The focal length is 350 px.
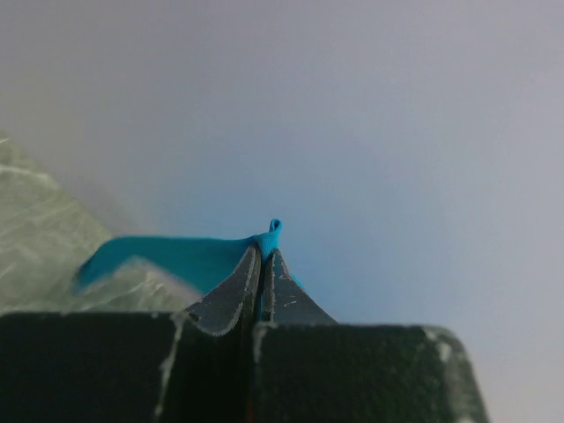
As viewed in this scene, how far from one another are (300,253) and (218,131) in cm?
20.7

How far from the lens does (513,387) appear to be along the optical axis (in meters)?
0.612

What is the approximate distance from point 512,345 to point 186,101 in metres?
0.577

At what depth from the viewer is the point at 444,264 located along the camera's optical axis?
17.12 inches

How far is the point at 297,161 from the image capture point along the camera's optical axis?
0.376 metres

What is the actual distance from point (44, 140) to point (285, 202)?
326 millimetres

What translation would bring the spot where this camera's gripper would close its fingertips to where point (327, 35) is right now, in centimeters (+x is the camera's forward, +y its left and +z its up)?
(12.9, -4.4, 16.2)

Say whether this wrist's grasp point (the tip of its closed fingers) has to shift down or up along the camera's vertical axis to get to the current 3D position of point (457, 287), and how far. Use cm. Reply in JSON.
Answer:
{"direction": "down", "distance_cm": 8.1}

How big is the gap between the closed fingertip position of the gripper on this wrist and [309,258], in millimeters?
347

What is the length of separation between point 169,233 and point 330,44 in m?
0.368

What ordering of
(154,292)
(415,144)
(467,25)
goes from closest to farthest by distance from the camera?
(467,25)
(415,144)
(154,292)

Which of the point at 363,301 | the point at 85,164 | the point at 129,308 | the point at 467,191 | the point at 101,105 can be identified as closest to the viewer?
the point at 467,191

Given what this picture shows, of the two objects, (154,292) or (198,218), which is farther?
(154,292)

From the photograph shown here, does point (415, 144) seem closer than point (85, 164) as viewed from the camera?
Yes

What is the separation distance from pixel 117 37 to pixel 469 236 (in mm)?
423

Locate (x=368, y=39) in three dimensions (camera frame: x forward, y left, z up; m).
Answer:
(0.273, -0.070, 0.139)

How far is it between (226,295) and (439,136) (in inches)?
11.48

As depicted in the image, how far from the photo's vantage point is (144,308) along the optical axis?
0.597 meters

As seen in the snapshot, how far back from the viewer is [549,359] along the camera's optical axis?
0.525 m

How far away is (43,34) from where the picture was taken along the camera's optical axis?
1.116 feet

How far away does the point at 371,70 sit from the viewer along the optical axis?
0.949ft

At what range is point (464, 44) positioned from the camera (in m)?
0.259

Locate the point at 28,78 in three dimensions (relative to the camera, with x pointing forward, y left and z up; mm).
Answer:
(384, 284, 152)

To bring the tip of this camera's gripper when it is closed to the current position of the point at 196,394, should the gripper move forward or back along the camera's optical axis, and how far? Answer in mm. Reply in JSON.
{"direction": "back", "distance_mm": 105}

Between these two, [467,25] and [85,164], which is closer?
[467,25]

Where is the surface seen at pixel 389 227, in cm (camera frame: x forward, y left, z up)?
(41.1, -13.0, -1.7)

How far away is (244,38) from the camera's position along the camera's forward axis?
0.296 metres
